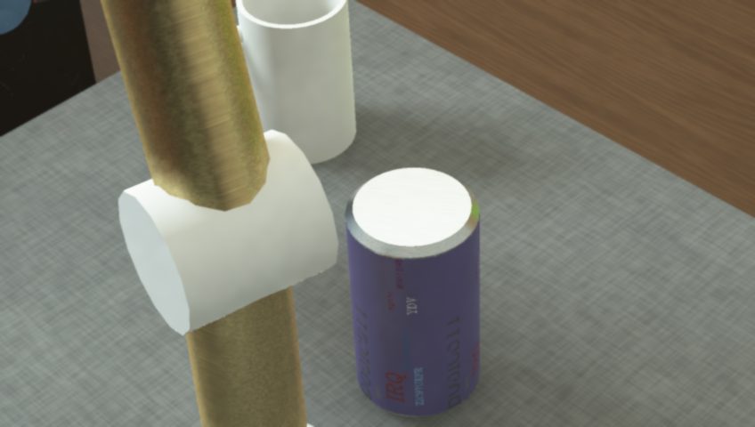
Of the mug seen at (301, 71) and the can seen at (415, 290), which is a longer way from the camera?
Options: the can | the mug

the mug

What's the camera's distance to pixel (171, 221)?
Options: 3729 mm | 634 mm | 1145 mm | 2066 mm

634 mm

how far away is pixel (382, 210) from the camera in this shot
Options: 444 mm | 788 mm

788 mm

